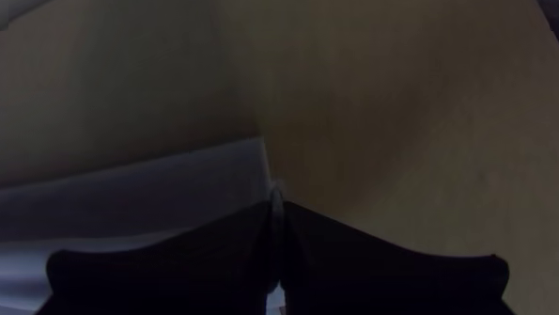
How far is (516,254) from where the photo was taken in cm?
17.3

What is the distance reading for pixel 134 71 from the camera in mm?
210

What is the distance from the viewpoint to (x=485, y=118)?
0.628ft

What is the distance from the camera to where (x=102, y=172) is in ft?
0.631

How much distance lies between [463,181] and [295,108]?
4.72 inches

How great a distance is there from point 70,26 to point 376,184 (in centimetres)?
27.6

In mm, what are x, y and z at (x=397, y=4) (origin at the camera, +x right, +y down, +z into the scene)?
(89, -113, 210)

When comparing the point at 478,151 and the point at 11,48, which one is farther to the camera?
the point at 11,48

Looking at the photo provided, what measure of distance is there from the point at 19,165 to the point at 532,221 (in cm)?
39.4

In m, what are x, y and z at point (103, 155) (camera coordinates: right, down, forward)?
(-0.121, 0.001, 0.200)

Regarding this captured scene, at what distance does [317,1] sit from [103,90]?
0.170m

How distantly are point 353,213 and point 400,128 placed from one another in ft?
0.201

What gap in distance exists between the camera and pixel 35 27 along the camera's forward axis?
0.747 feet

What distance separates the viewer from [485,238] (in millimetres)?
177

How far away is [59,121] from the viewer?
0.677 feet

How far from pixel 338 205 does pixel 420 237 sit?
56mm

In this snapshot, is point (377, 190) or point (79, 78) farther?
point (79, 78)

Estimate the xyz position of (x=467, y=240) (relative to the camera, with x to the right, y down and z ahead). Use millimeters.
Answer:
(120, 56, 178)

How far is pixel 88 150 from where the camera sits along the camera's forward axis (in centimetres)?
20.1

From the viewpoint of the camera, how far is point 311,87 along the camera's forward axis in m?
0.201

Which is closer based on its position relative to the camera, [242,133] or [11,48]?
[242,133]
